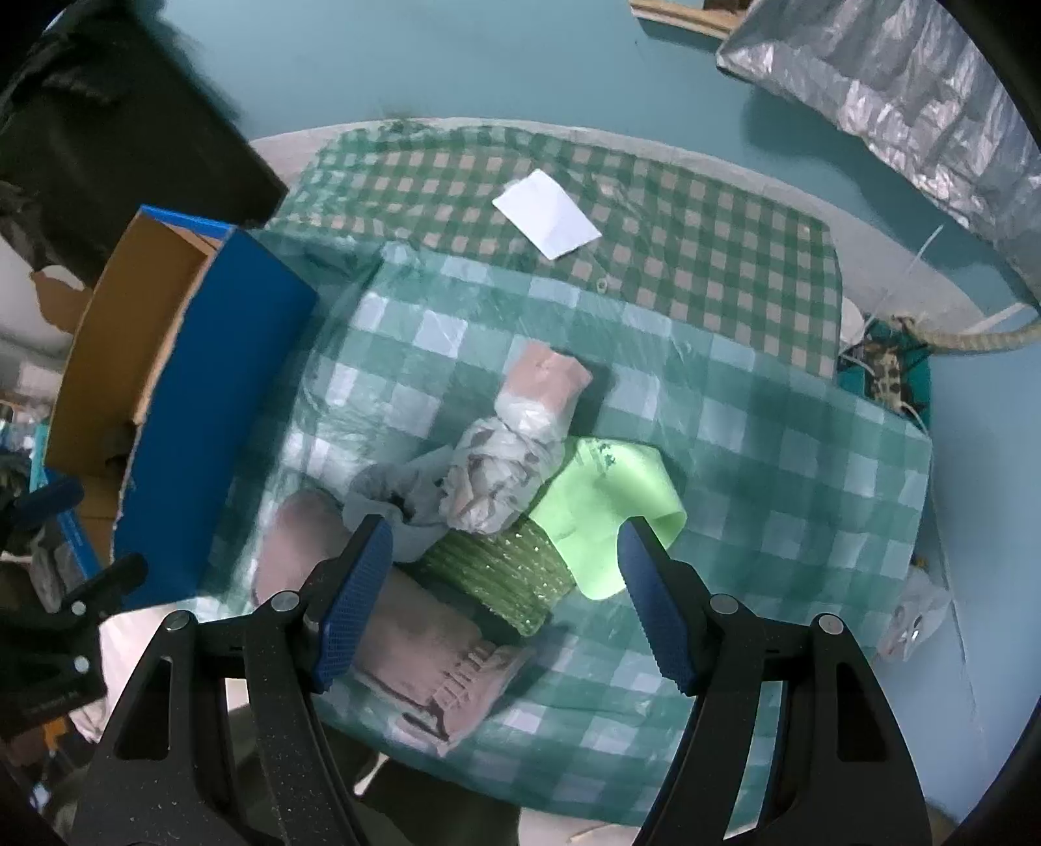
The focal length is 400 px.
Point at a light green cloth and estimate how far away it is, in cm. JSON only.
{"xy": [611, 501], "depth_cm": 22.5}
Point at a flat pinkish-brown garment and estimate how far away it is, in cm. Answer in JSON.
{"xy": [416, 640], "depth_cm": 19.9}
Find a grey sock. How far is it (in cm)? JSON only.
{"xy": [397, 494], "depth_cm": 22.3}
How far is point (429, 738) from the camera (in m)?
0.16
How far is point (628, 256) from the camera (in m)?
0.62
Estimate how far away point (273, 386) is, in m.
0.29
